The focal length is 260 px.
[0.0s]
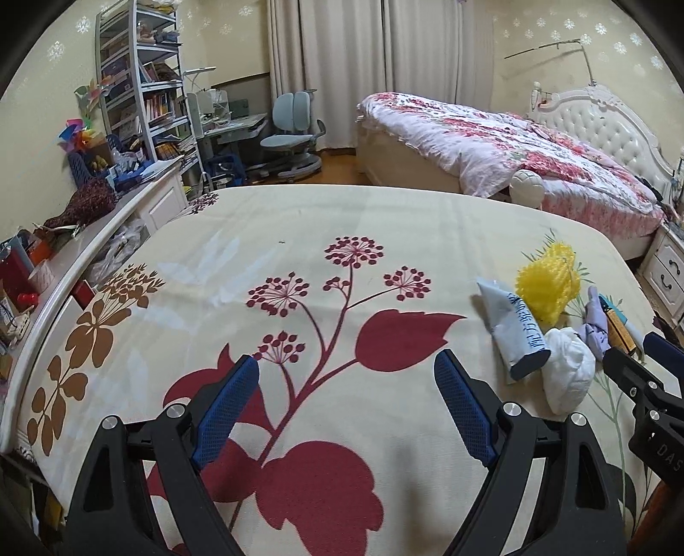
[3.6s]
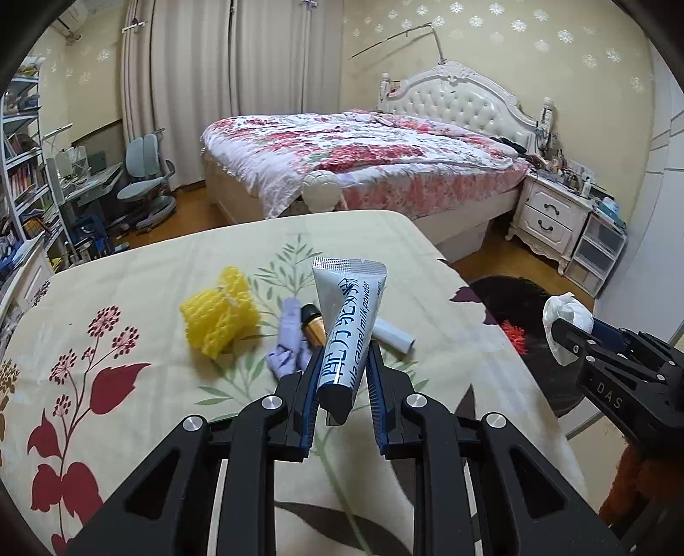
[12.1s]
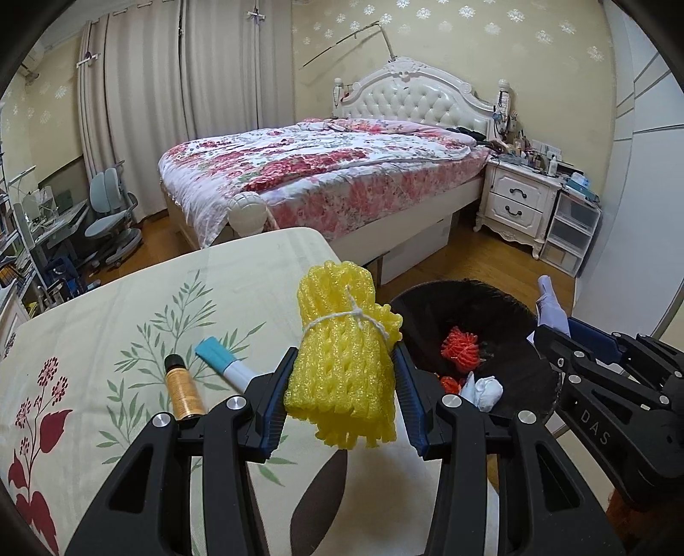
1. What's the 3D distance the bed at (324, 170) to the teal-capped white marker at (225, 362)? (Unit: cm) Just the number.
66.6
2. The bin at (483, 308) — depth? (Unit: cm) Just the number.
38.8
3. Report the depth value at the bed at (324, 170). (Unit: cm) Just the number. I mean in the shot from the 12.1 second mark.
72.1
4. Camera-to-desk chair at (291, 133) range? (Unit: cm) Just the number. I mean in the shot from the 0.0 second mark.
211.3
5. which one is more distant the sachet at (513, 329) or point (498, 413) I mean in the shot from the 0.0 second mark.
sachet at (513, 329)
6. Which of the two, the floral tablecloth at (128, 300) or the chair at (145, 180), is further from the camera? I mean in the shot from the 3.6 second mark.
chair
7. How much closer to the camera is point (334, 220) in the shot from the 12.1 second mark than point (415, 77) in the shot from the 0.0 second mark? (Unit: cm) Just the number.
125.5
